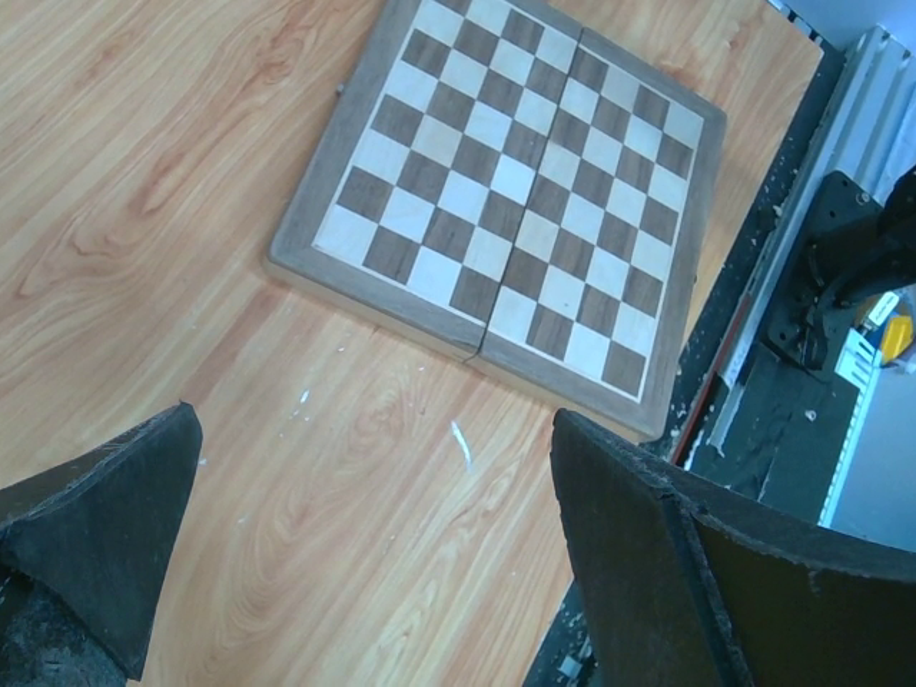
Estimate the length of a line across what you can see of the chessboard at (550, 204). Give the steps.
Real span ≈ 28.2 cm
Endpoints: (338, 106), (693, 270)
Span in pixels = √((693 − 338)² + (270 − 106)²) = 391 px
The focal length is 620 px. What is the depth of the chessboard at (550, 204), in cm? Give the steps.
Depth = focal length × real span ÷ span in pixels = 620 × 28.2 ÷ 391 = 44.7 cm
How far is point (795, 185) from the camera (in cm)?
55.3
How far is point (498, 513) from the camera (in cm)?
39.7
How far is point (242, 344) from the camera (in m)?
0.375
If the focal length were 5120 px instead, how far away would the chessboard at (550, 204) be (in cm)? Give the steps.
Depth = focal length × real span ÷ span in pixels = 5120 × 28.2 ÷ 391 = 369.3 cm
